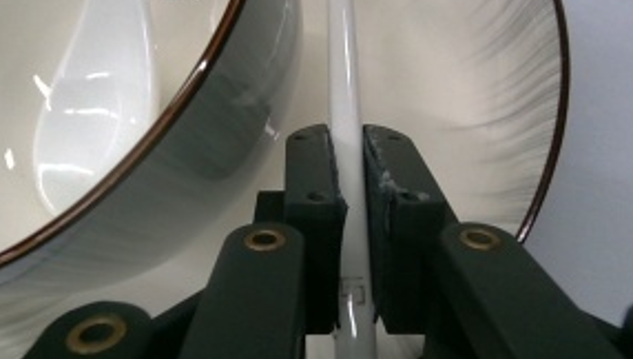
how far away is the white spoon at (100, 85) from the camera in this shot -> Its depth is about 5.2 inches.
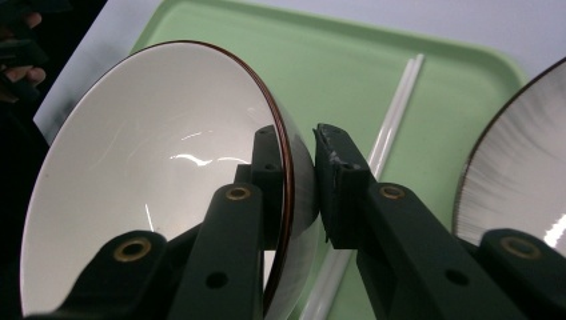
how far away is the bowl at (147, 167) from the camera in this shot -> Its depth is about 7.0 inches.
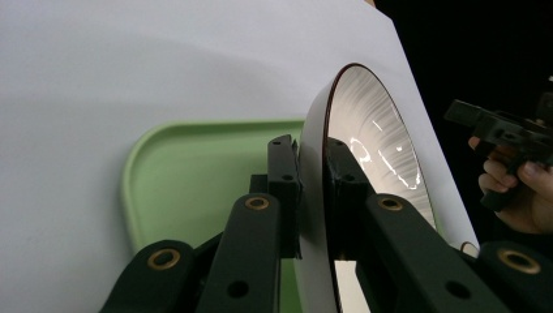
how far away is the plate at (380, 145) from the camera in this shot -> Its depth is about 7.8 inches.
